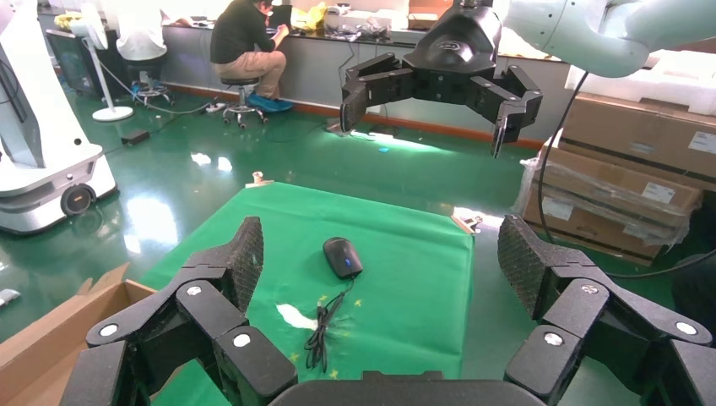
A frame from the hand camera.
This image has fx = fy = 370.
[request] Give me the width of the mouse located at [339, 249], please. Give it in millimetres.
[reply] 57 mm
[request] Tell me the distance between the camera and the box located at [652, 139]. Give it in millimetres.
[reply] 1516 mm
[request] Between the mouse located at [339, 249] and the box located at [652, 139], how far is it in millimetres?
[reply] 1535 mm
